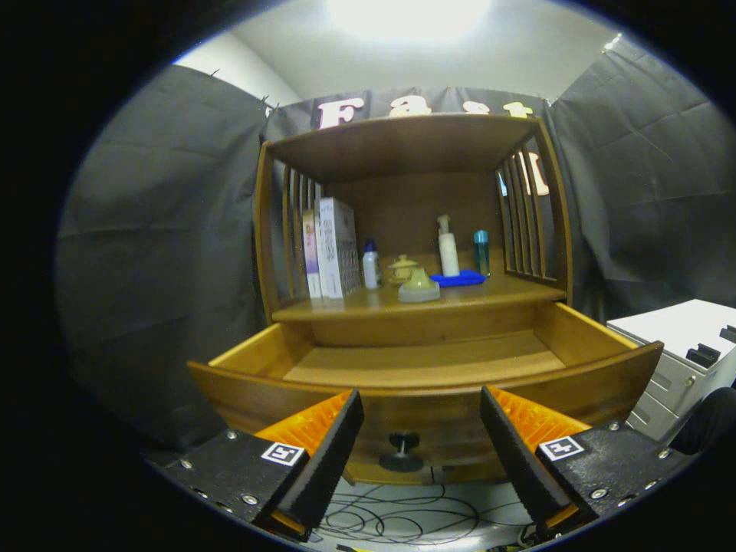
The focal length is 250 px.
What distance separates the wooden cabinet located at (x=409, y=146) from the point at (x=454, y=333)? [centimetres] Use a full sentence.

Measured in 3D, the distance from the wooden cabinet located at (x=409, y=146) to the point at (x=454, y=333) is 47 cm.

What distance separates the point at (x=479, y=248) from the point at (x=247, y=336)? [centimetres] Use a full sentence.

Measured in 3D, the distance from the point at (x=479, y=248) to the point at (x=247, y=336) is 93 cm.

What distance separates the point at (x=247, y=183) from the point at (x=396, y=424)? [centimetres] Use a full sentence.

Measured in 3D, the distance from the point at (x=247, y=183) to the point at (x=396, y=424) is 127 cm.

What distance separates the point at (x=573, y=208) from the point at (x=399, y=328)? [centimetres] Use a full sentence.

Measured in 3D, the distance from the point at (x=573, y=208) to the point at (x=399, y=328) is 119 cm.

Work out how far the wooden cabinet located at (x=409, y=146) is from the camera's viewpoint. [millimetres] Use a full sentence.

From the lens, the wooden cabinet located at (x=409, y=146) is about 482 mm away.

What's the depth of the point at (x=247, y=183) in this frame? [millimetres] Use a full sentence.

The range from the camera to the point at (x=247, y=183) is 1059 mm.

